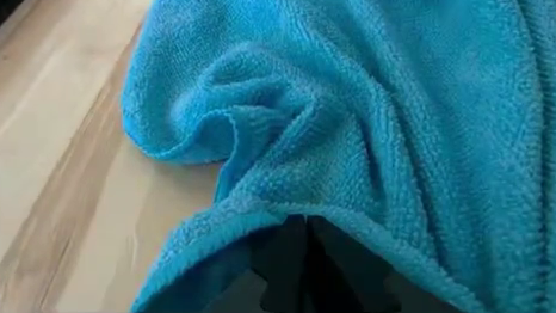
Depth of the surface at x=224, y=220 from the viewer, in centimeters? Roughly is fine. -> 11 cm.
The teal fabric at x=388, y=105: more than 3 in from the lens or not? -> Yes.
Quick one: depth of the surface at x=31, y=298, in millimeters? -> 122 mm.
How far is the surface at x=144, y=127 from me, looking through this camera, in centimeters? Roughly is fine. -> 14 cm.
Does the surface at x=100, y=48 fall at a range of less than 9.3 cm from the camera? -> No.
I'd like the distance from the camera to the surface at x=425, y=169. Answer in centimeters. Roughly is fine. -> 12 cm.
